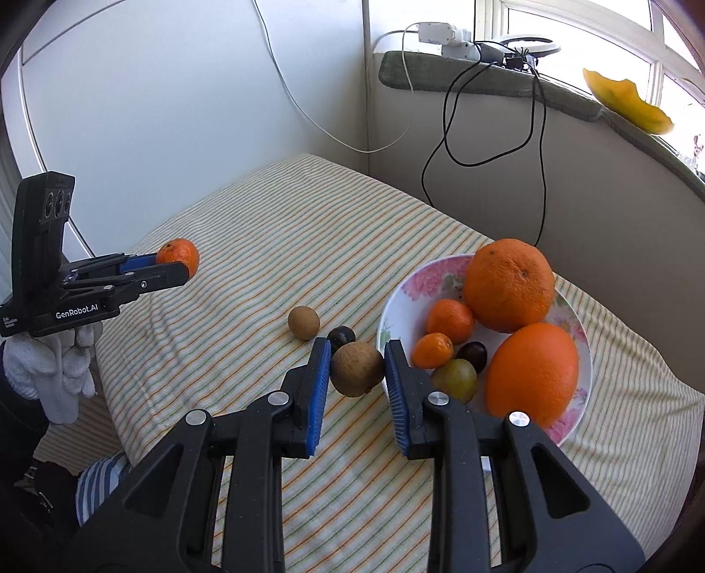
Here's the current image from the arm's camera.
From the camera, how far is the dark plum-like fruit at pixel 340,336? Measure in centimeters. The depth is 19.3 centimeters.
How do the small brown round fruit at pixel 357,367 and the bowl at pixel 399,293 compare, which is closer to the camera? Going with the small brown round fruit.
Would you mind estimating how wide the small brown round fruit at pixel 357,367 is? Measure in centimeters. I'd estimate 2.5 centimeters.
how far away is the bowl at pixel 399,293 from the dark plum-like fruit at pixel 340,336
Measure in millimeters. They're about 55 millimeters apart.
